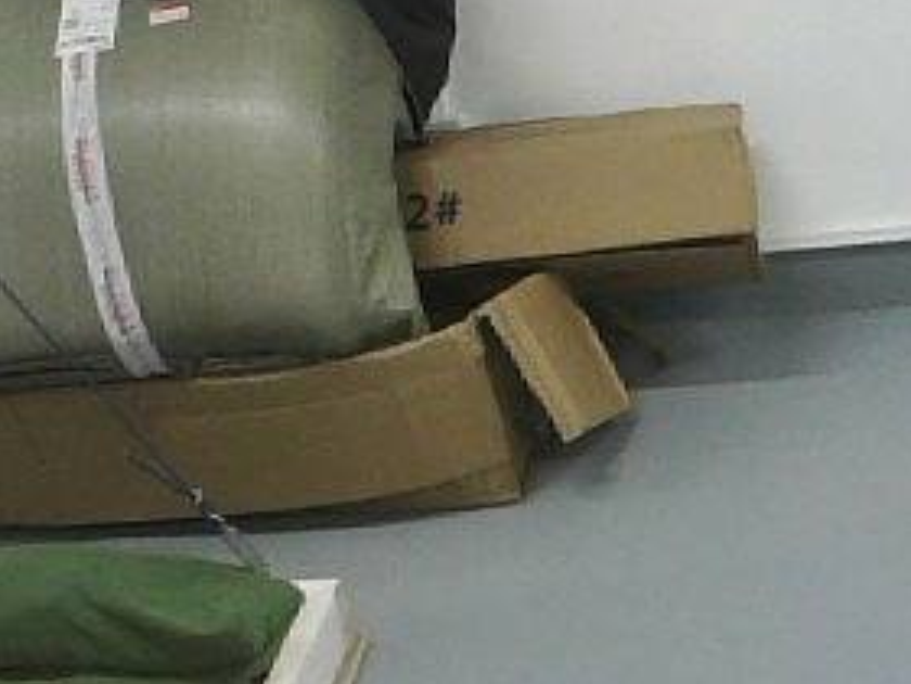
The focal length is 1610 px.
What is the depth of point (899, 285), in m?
2.48
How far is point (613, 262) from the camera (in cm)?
217.0
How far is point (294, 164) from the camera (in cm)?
190.9
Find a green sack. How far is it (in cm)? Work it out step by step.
Location: (8, 607)
Edges: (51, 544), (54, 671)
Size in pixels = sqrt((54 - 51)^2 + (671 - 544)^2) = 127 px
True size ≈ 12.8 cm
Depth = focal length * true size / size in pixels = 1610 * 12.8 / 127 = 162.3 cm
